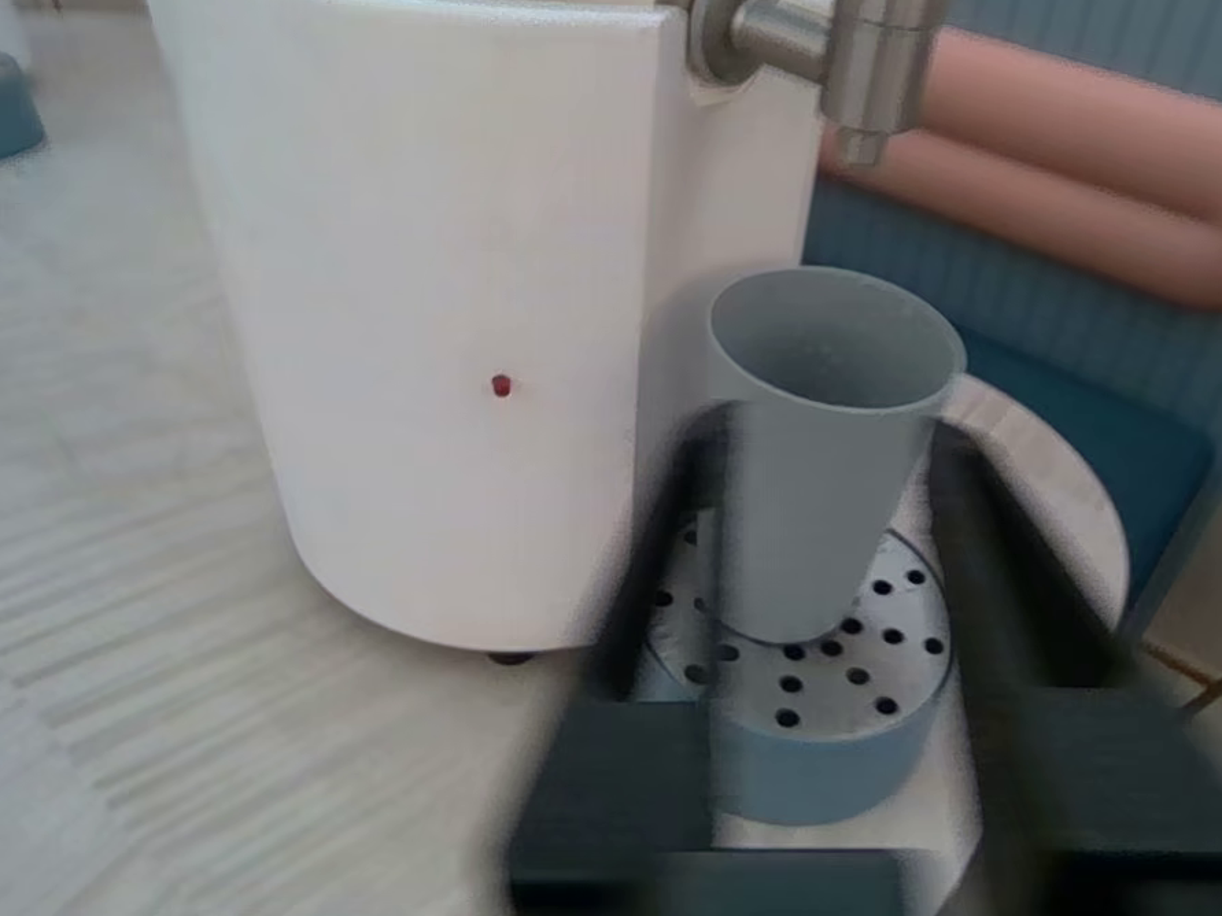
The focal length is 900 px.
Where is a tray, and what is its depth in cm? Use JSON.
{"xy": [826, 676], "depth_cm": 29.9}
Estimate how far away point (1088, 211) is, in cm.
105.8
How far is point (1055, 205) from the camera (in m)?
1.075
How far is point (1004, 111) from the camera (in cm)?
106.5
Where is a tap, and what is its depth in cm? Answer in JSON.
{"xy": [874, 58], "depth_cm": 20.9}
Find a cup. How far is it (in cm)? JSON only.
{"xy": [826, 443], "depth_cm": 24.2}
